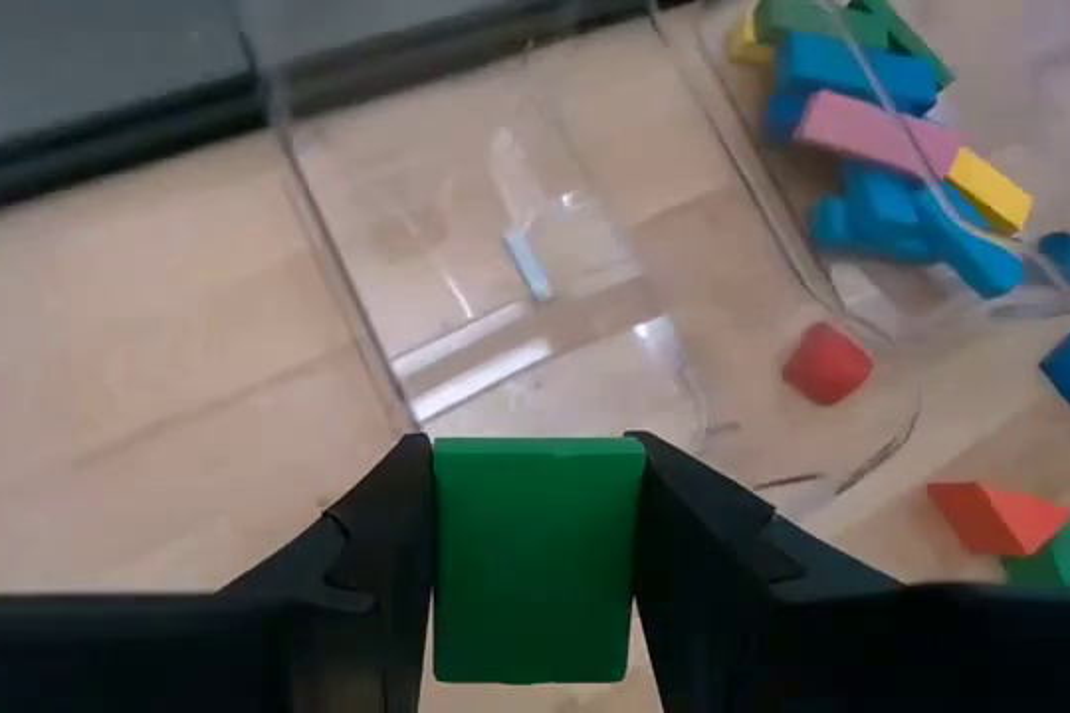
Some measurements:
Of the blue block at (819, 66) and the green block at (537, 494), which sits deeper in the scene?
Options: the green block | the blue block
the blue block

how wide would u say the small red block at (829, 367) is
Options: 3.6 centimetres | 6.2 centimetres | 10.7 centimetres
3.6 centimetres

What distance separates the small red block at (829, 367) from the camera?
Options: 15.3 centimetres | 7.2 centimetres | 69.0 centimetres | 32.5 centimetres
32.5 centimetres

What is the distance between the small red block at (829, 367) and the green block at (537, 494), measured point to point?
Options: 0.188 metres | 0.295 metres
0.295 metres

